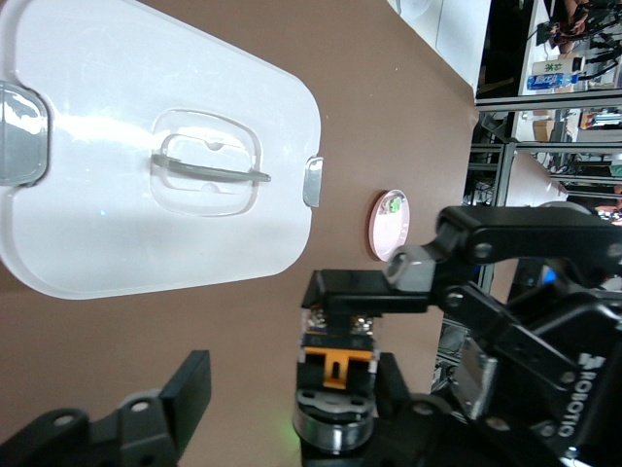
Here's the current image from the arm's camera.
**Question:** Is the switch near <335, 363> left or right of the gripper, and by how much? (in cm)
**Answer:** 2.0 cm right, more or less.

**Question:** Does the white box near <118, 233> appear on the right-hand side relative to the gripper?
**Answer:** no

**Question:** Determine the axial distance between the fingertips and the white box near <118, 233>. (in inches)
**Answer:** 5.7 in forward.

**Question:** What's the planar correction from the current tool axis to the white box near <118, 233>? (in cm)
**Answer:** Move the gripper 14.9 cm left and 5.3 cm up.

